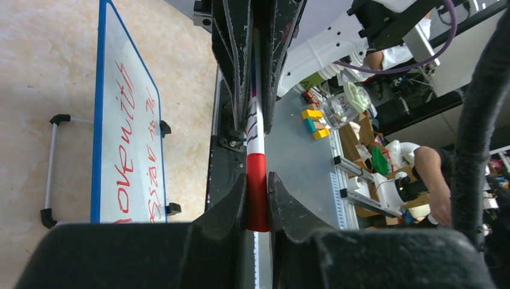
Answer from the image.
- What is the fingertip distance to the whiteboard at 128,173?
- 18.9 centimetres.
